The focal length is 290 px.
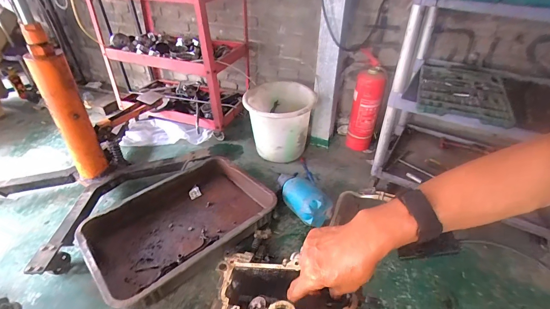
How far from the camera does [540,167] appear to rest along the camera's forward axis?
0.30 meters

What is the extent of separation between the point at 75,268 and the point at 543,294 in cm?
150.8

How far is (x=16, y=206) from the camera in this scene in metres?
1.19

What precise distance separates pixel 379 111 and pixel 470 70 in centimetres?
38.4

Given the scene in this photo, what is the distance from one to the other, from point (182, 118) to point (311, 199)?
2.940ft

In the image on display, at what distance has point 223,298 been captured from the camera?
1.389 ft

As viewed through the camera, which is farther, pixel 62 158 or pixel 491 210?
pixel 62 158

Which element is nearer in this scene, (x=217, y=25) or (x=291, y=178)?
(x=291, y=178)

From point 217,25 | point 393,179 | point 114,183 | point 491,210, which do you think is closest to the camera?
point 491,210

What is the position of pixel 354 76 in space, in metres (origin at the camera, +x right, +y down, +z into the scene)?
(0.411, -0.404, 1.516)

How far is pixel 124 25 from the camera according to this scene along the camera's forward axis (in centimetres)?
170.3

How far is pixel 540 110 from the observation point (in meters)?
0.99

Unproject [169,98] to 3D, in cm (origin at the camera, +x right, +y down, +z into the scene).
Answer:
(-56.2, -29.7, 157.0)

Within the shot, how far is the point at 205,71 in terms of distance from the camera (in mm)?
1300

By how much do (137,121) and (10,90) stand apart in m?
0.88

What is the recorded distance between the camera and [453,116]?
0.89m

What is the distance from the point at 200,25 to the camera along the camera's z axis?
1.14 meters

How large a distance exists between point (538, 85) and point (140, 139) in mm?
1718

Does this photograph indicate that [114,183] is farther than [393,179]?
Yes

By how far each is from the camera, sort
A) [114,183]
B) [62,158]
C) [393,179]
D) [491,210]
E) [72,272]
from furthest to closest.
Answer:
1. [62,158]
2. [114,183]
3. [393,179]
4. [72,272]
5. [491,210]

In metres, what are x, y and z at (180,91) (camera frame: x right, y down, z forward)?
(-0.539, -0.357, 1.677)

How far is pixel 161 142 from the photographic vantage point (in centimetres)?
160.6

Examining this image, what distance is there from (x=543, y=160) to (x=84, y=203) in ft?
4.69
